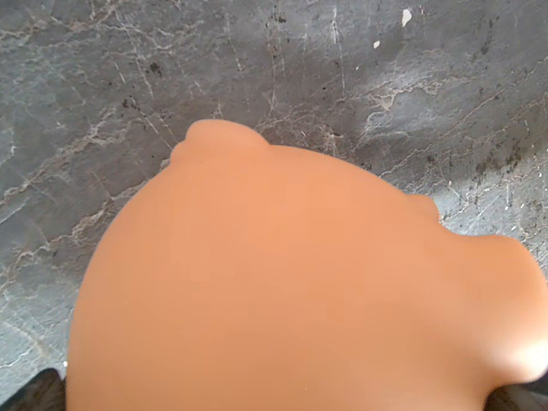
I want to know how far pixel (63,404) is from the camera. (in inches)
3.5

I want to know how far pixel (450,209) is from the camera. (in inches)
7.7

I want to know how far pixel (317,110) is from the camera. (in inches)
6.1

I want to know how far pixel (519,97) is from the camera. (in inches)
7.5

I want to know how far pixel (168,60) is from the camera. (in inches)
5.1

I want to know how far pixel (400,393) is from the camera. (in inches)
2.7

